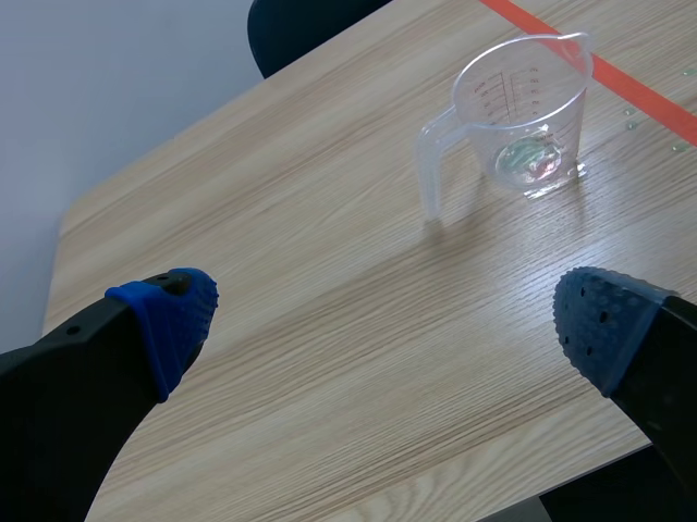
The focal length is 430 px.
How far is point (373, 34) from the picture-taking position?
56.3cm

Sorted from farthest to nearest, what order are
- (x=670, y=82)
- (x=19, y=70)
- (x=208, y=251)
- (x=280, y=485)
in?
(x=19, y=70)
(x=208, y=251)
(x=670, y=82)
(x=280, y=485)

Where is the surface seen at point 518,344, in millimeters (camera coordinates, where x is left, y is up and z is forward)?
(-112, -51, 288)

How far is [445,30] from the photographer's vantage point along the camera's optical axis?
50.4 cm

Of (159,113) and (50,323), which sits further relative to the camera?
(159,113)

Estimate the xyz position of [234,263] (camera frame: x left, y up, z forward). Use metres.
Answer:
(0.120, 0.006, 0.438)

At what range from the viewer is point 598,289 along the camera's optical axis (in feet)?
0.306

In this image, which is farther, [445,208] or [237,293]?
[237,293]

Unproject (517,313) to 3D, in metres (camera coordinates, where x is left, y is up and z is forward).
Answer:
(-0.116, -0.031, 0.299)

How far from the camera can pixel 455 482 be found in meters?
0.261

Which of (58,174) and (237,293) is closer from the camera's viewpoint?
(237,293)

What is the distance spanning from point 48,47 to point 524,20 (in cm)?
65.2

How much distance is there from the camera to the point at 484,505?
249mm

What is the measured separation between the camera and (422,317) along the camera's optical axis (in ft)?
1.072

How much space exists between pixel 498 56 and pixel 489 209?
0.117m

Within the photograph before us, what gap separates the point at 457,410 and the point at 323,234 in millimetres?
205

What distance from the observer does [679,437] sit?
0.256ft

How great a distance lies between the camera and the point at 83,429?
72mm

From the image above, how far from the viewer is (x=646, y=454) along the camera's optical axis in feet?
0.876

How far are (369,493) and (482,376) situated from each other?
107 millimetres

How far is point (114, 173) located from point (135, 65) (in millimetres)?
197

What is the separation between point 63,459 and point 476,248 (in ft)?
1.018

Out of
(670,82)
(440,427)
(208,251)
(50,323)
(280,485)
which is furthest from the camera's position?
(50,323)
